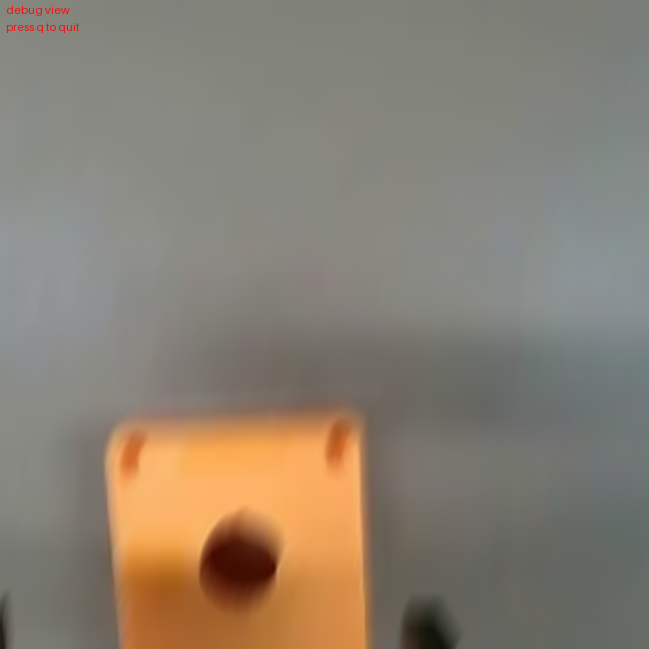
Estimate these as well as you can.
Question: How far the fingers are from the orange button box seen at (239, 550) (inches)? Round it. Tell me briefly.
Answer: Right now, the orange button box seen at (239, 550) is 2 in from the gripper tips.

